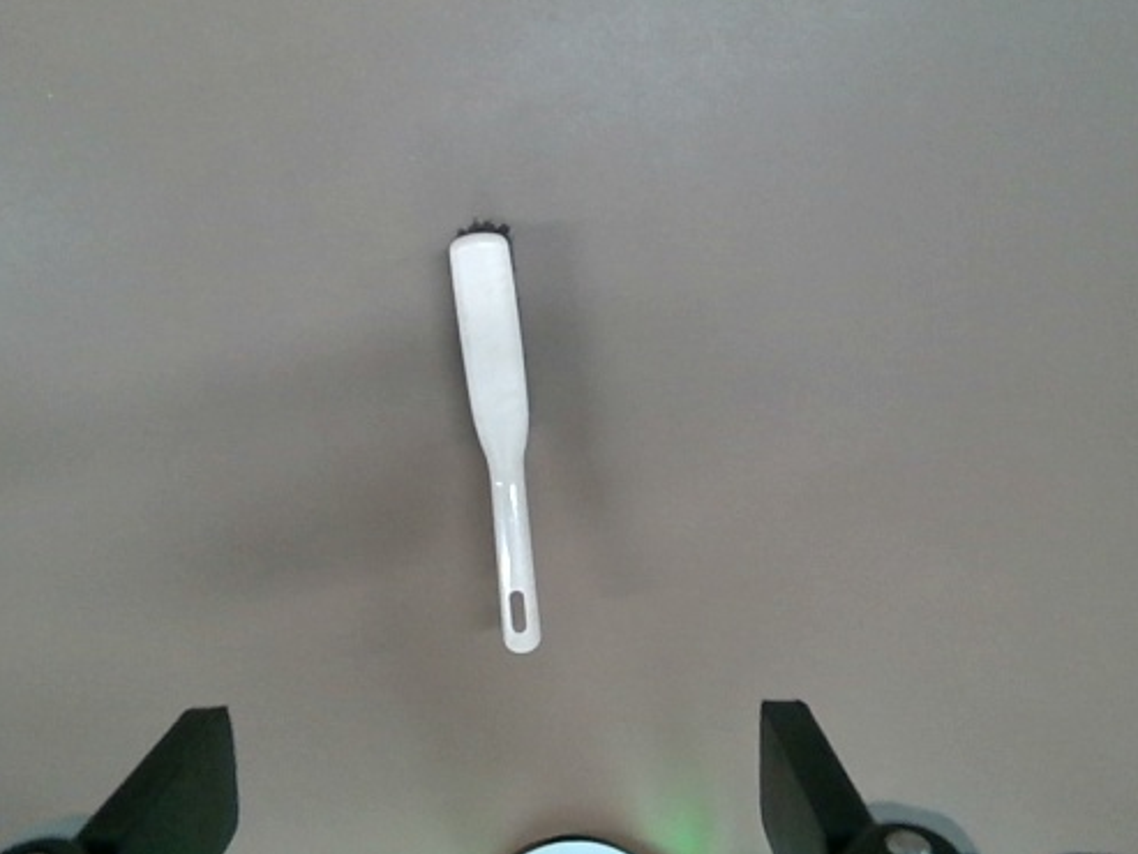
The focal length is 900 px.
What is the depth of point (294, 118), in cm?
58.9
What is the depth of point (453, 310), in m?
0.623
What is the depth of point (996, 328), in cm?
62.6
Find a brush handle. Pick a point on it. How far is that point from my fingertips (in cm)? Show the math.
Where the fingertips would meet: at (498, 718), depth ≈ 16.4 cm
Brush handle: at (508, 488), depth ≈ 61.6 cm
Ahead = object depth - fingertip depth = 61.6 - 16.4 = 45.2 cm
Right of the fingertips ≈ -2.3 cm
Down from the fingertips ≈ 0.5 cm
Total distance = √(ahead² + right² + down²) = √(45.2² + (-2.3)² + 0.5²) = 45.3 cm
